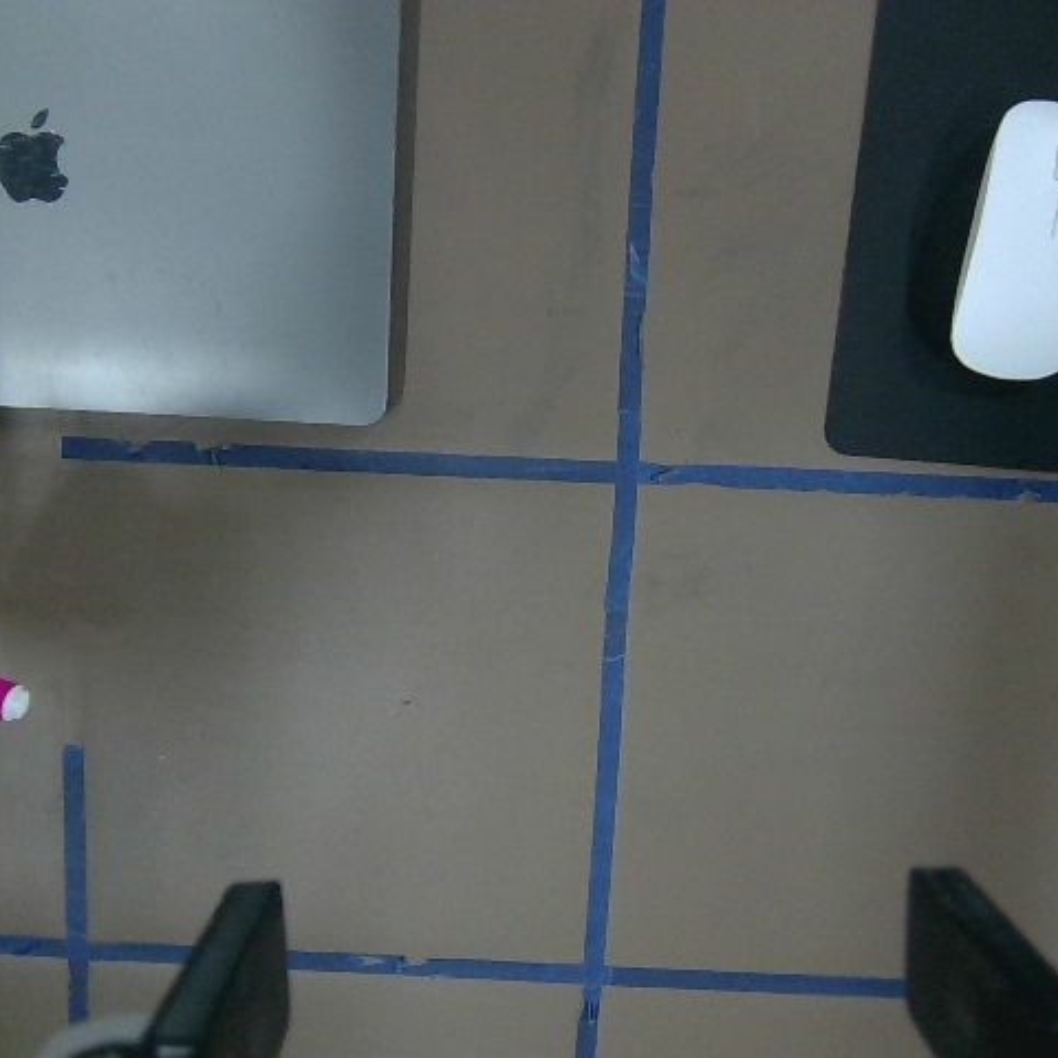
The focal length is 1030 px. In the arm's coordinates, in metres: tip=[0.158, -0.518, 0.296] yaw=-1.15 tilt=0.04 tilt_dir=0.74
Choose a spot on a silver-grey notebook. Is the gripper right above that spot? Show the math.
Silver-grey notebook: at (80, 203)
Where the gripper would land: (550, 605)
Offset right in the image ≈ -0.194 m
Offset up in the image ≈ 0.179 m
Image right, in the arm's axes = (cos(yaw), sin(yaw)) = (cos(-1.15), sin(-1.15)) = (0.408, -0.913)
Image up, in the arm's axes = (-sin(yaw), cos(yaw)) = (0.913, 0.408)
Move = offset right × image right + offset up × image up = -0.194 × (0.408, -0.913) + 0.179 × (0.913, 0.408) = (0.084, 0.250) m
New position = tip + move = (0.158, -0.518) + (0.084, 0.250) = (0.242, -0.268) m
Distance to move = √(0.084² + 0.250²) = 0.264 m
Lined up (within 0.02 m)? 0.264 ≥ 0.02, so no
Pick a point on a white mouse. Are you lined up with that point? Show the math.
White mouse: at (1045, 230)
Where the gripper would land: (550, 605)
Offset right in the image ≈ 0.202 m
Offset up in the image ≈ 0.154 m
Image right, in the arm's axes = (cos(yaw), sin(yaw)) = (cos(-1.15), sin(-1.15)) = (0.408, -0.913)
Image up, in the arm's axes = (-sin(yaw), cos(yaw)) = (0.913, 0.408)
Move = offset right × image right + offset up × image up = 0.202 × (0.408, -0.913) + 0.154 × (0.913, 0.408) = (0.223, -0.122) m
New position = tip + move = (0.158, -0.518) + (0.223, -0.122) = (0.381, -0.640) m
Distance to move = √(0.223² + (-0.122)²) = 0.254 m
Lined up (within 0.02 m)? 0.254 ≥ 0.02, so no
